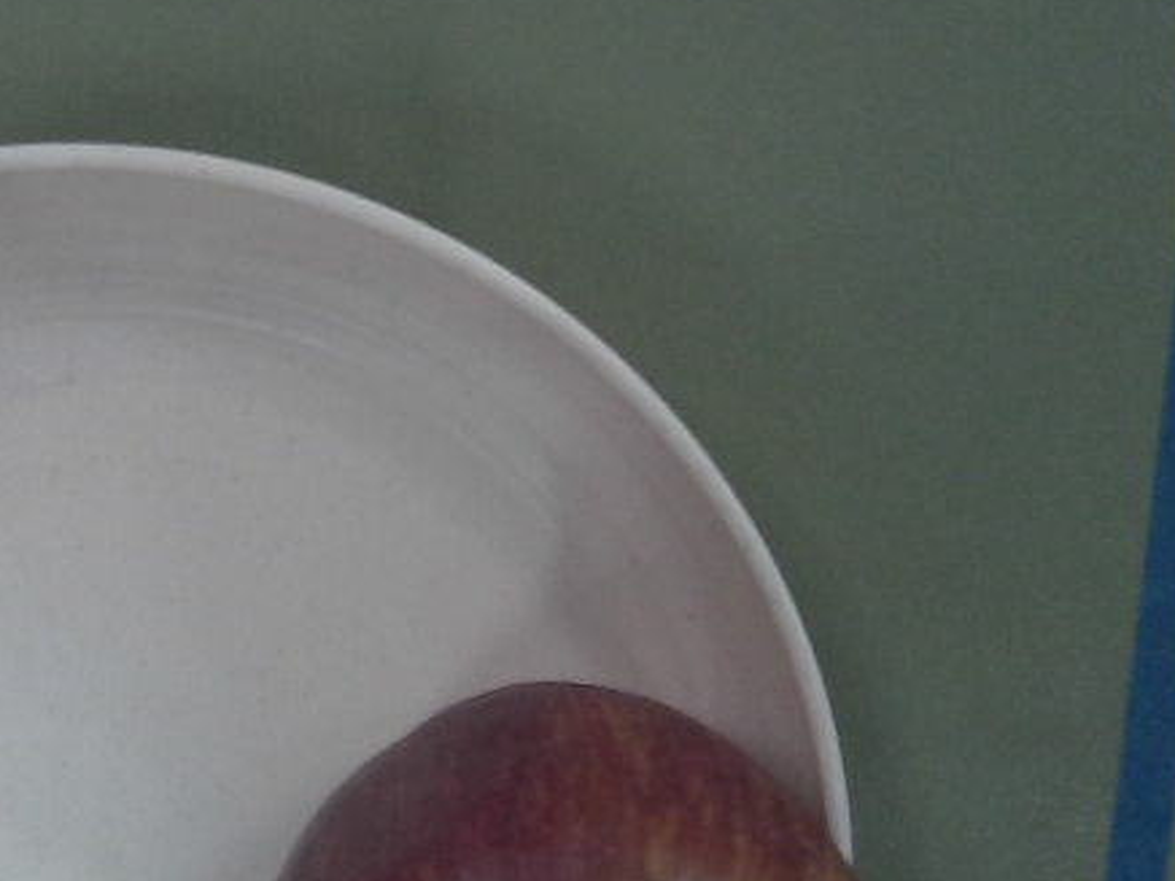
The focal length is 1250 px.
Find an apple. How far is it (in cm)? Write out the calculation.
Pixel: (580, 866)
Edge pixels: (297, 848), (836, 848)
Apparent size = 836 − 297 = 539 px
Actual size ≈ 6.5 cm
Distance = focal length × actual size ÷ apparent size = 1250 × 6.5 ÷ 539 = 15.1 cm
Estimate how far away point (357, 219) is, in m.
0.161
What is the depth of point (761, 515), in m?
0.193
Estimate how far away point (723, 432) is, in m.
0.192
